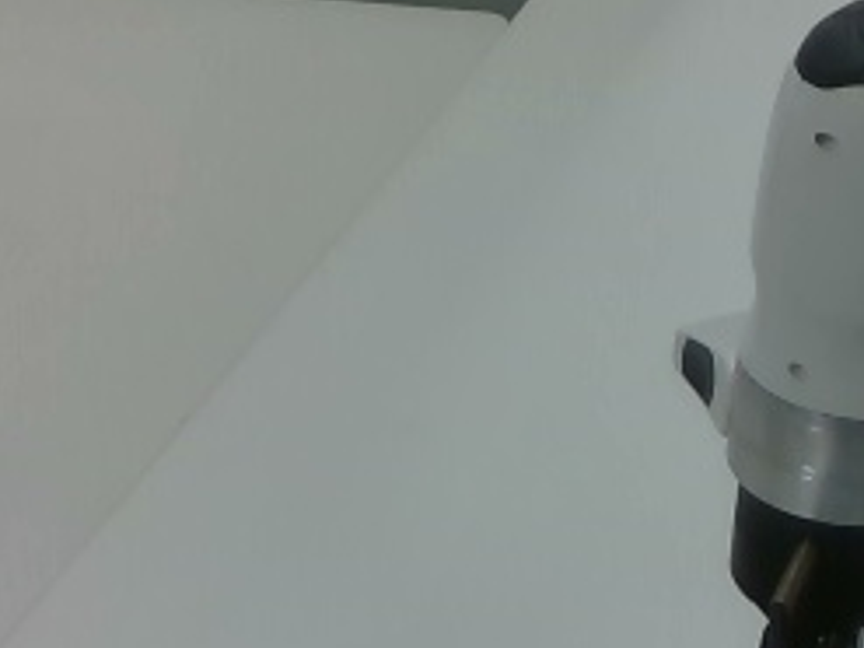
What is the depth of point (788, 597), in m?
0.816
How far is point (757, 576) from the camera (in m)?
0.822
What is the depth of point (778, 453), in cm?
77.8
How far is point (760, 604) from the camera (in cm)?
82.7
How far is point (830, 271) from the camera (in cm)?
72.7
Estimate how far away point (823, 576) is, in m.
0.805
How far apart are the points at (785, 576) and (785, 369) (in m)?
0.092
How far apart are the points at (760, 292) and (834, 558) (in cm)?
10.6
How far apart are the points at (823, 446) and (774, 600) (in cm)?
8.0
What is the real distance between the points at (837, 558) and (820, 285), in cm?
11.8
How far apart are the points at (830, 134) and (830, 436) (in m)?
0.113
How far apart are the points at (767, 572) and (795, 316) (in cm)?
11.4
